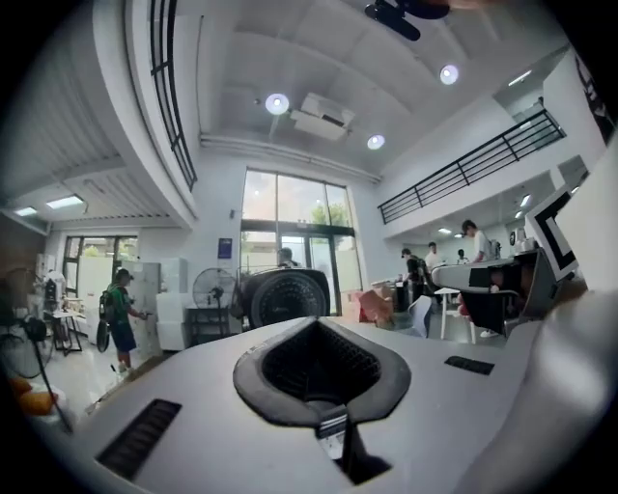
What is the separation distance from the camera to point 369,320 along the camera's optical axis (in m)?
2.699

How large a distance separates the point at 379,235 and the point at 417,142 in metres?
3.532

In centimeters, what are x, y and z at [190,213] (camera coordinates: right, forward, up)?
(-248.4, 241.3, 64.7)

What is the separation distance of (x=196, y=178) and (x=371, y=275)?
548.1cm

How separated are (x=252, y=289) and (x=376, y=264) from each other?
186.35 inches

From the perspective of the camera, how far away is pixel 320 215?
446.6 cm

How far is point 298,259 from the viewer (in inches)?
150.38

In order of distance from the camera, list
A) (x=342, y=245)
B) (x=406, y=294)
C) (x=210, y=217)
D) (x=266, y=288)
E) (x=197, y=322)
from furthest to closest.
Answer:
1. (x=342, y=245)
2. (x=406, y=294)
3. (x=210, y=217)
4. (x=197, y=322)
5. (x=266, y=288)

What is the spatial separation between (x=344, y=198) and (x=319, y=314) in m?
5.227

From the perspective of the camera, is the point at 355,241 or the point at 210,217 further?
the point at 355,241

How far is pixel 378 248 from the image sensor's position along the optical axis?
187.43 inches

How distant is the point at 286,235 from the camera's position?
381.0 centimetres

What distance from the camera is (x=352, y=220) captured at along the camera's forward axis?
4.894m

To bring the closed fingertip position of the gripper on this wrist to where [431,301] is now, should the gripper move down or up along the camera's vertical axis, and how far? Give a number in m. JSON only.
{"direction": "down", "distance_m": 0.486}

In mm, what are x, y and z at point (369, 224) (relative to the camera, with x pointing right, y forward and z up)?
(1929, 4888, 744)

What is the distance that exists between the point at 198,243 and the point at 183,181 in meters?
1.323

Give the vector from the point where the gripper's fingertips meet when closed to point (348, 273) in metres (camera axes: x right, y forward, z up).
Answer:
(1.044, 4.281, -0.806)

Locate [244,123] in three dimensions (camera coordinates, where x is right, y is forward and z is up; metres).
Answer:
(-2.031, 3.322, 3.620)

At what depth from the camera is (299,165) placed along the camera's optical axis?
13.892 feet

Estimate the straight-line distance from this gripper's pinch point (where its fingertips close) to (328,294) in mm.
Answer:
372

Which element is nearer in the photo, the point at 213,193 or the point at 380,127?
the point at 213,193

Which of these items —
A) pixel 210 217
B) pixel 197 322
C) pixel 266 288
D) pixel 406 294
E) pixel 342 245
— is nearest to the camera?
pixel 266 288

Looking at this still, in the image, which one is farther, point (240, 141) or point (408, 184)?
point (408, 184)

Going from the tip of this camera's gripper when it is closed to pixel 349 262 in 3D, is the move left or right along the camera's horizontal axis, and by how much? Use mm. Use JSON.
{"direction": "right", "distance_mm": 1099}

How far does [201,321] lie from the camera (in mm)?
2195

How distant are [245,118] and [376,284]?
5669 millimetres

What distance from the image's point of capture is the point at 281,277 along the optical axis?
16.44 inches
